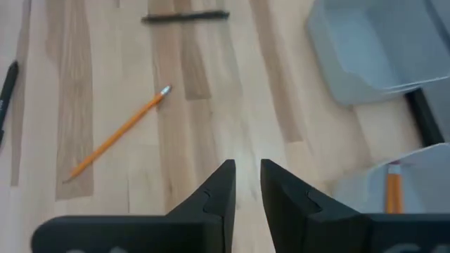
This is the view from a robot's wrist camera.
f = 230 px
Needed: the hand-frame displacement taking the fingertips to the black pen near (13, 70). (Unit: centimeters) Return JSON. Count left and up and forward as positive.
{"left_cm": 31.2, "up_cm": 1.9, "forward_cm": 23.0}
How much reach is still needed along the approach axis to get level with the thin orange wooden pencil near (127, 126)? (Unit: centimeters) Return JSON.
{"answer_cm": 20.1}
How much do the fingers need to go left or right to get in line with the thin orange wooden pencil near (127, 126)? (Unit: centimeters) Return JSON. Count left as positive.
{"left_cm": 14.8}
